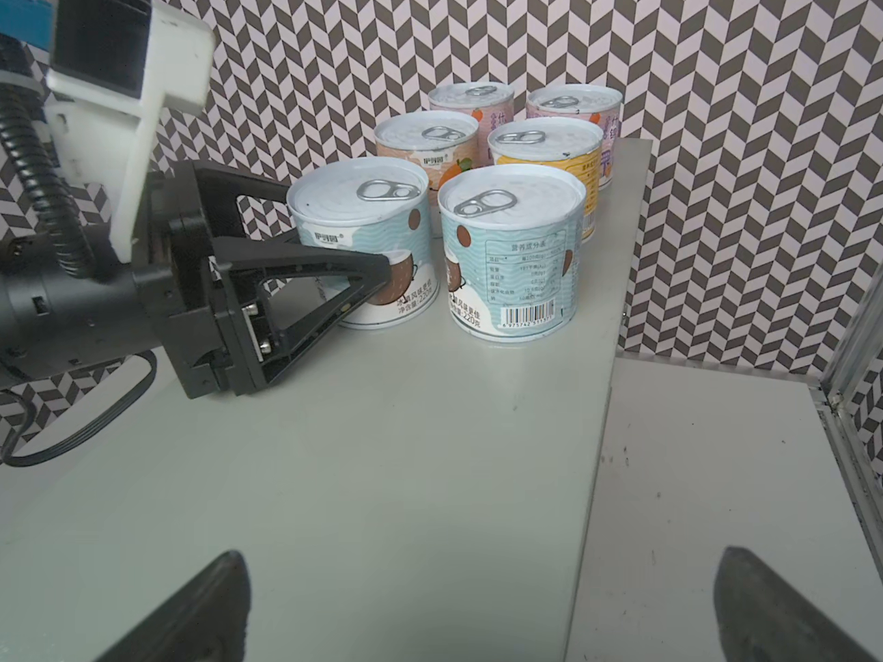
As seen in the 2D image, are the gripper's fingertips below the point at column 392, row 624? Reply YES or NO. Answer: NO
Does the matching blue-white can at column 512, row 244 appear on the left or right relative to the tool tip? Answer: right
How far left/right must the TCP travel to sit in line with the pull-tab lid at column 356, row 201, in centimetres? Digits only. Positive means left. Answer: 5.8
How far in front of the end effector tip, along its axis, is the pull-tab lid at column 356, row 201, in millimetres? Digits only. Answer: 181
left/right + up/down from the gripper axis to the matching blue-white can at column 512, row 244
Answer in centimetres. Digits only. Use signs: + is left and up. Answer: [-2.1, 2.3]
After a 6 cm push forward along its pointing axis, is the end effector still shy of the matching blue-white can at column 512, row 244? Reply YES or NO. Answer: YES
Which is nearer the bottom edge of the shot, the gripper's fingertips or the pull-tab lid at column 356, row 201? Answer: the gripper's fingertips
